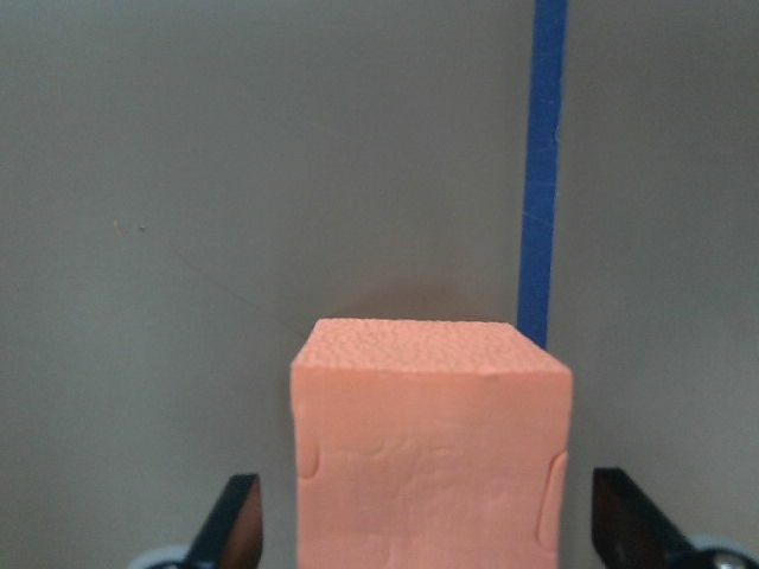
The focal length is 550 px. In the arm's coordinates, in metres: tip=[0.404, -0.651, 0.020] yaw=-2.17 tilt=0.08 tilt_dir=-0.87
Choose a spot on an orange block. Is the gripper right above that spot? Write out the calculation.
Orange block: pixel (433, 451)
Spot straight below the gripper: (422, 484)
Gap right in the picture ≈ -0.001 m
Gap up in the picture ≈ 0.024 m
Picture right, in the arm's axes = (cos(yaw), sin(yaw)) = (cos(-2.17), sin(-2.17)) = (-0.564, -0.826)
Picture up, in the arm's axes = (-sin(yaw), cos(yaw)) = (0.826, -0.564)
Move = gap right × picture right + gap up × picture up = -0.001 × (-0.564, -0.826) + 0.024 × (0.826, -0.564) = (0.020, -0.013) m
New position = tip + move = (0.404, -0.651) + (0.020, -0.013) = (0.424, -0.664) m
Distance to move = √(0.020² + (-0.013)²) = 0.024 m
Lined up (within 0.02 m)? 0.024 ≥ 0.02, so no
